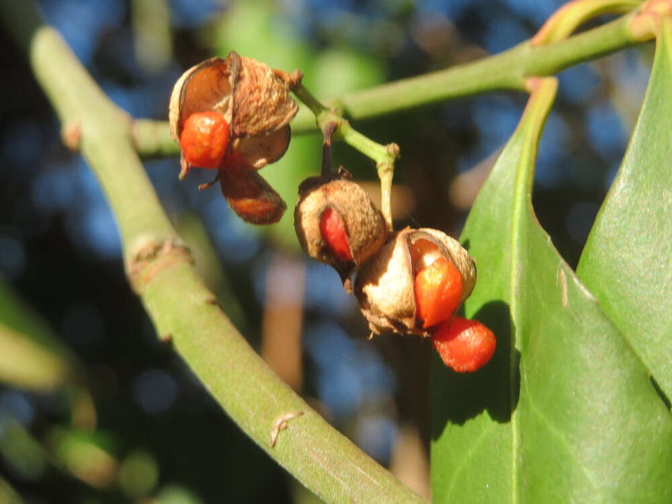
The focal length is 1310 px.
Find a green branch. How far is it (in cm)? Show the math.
Position in the image: (450, 80)
Edges: (140, 152), (648, 35)
Size in pixels = √((648 − 140)² + (152 − 35)²) = 521 px
Actual size ≈ 4.2 cm
Distance = focal length × actual size ÷ size in pixels = 1310 × 4.2 ÷ 521 = 10.6 cm
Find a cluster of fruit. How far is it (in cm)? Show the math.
Position in the image: (326, 208)
Edges: (183, 76), (487, 359)
Size in pixels = √((487 − 183)² + (359 − 76)²) = 415 px
Actual size ≈ 2.8 cm
Distance = focal length × actual size ÷ size in pixels = 1310 × 2.8 ÷ 415 = 8.8 cm
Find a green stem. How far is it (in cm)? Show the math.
Position in the image: (357, 144)
Edges: (300, 83), (392, 230)
Size in pixels = √((392 − 300)² + (230 − 83)²) = 173 px
Actual size ≈ 1.2 cm
Distance = focal length × actual size ÷ size in pixels = 1310 × 1.2 ÷ 173 = 9.1 cm
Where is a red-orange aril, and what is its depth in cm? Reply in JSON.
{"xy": [437, 292], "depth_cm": 8.4}
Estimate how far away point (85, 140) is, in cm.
11.6
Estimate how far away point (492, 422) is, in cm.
9.2
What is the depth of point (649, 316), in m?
0.089
